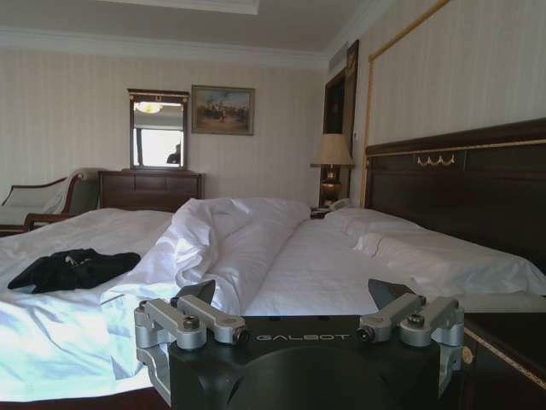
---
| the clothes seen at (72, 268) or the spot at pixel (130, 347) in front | spot at pixel (130, 347) |
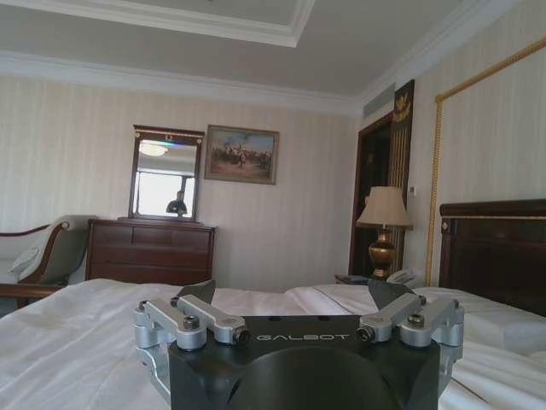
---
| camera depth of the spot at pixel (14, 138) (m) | 3.40 |
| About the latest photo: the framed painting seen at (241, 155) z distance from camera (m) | 3.74 |
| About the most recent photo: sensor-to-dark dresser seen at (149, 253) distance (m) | 3.14 |
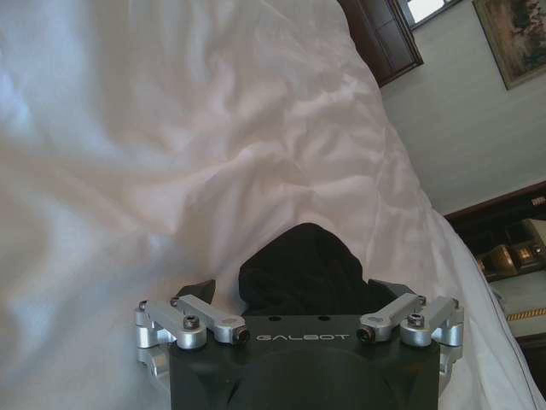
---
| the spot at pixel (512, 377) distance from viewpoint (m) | 0.88 |
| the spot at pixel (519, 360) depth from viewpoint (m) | 0.94 |
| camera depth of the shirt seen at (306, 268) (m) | 0.25 |
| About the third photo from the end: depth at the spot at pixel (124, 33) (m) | 3.91 |
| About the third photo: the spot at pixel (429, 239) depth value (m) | 1.00 |
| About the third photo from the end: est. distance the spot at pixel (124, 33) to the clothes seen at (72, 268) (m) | 3.84 |
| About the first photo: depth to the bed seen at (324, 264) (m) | 1.44 |
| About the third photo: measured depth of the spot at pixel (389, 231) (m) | 0.59 |
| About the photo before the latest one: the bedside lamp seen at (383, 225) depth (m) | 2.57 |
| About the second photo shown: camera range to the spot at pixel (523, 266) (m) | 1.59 |
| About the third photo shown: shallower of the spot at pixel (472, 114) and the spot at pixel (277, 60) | spot at pixel (277, 60) |
